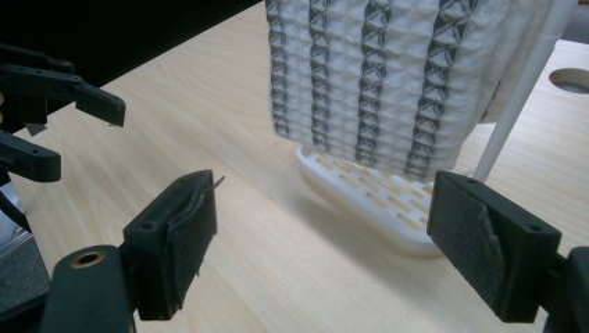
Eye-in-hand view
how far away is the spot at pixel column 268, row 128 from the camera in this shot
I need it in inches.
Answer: 14.1 in.
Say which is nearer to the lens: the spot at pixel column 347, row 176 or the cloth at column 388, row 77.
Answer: The cloth at column 388, row 77.
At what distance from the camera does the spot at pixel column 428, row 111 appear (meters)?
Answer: 0.158 m.
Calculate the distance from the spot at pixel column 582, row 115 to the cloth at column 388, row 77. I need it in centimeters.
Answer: 27.3 cm.
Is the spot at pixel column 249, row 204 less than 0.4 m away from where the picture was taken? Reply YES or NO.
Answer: YES.
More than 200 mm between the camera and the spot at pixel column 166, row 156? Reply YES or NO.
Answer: YES.
